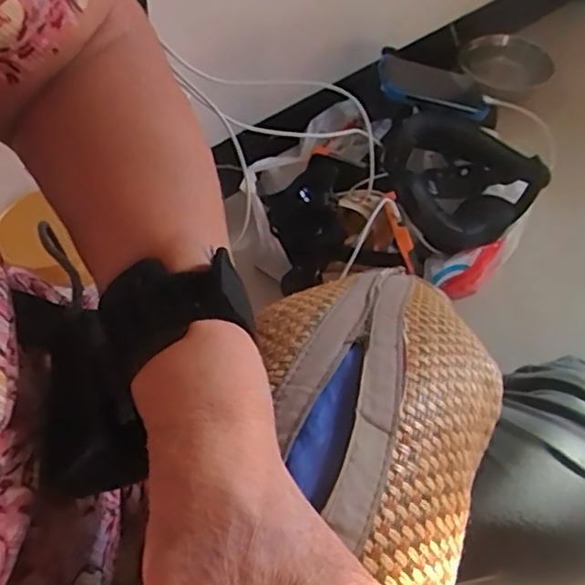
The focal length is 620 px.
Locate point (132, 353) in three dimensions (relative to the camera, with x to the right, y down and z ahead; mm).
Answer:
(-55, 21, 213)

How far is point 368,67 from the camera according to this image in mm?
936

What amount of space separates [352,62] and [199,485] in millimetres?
892

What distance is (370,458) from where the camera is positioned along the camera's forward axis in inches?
9.00

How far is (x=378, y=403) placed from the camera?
246 mm

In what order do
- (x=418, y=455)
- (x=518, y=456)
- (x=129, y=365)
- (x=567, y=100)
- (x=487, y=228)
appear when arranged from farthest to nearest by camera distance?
1. (x=567, y=100)
2. (x=487, y=228)
3. (x=518, y=456)
4. (x=418, y=455)
5. (x=129, y=365)

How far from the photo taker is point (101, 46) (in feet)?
0.769

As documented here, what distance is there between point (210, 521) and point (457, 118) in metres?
0.758

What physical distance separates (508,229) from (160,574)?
2.293ft

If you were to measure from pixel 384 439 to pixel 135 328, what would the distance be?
10.3 cm

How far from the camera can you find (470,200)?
2.633 ft

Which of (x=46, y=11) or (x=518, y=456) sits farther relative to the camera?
(x=518, y=456)

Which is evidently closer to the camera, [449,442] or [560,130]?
[449,442]

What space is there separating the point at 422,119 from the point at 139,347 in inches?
26.93

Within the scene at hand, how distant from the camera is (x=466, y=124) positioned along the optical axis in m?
0.819

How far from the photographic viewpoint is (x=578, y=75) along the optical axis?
1.052m

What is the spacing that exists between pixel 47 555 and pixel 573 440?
0.821ft

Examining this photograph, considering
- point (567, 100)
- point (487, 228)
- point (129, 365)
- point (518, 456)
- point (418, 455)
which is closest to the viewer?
point (129, 365)

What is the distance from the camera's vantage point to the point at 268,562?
15.2cm

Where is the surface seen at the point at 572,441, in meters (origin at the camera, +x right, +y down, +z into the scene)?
(0.143, 0.076, 0.315)

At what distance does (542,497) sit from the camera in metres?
0.291

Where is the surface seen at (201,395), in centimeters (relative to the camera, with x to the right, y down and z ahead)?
(-2.7, 3.1, 18.4)

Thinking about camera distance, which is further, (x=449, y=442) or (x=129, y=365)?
(x=449, y=442)
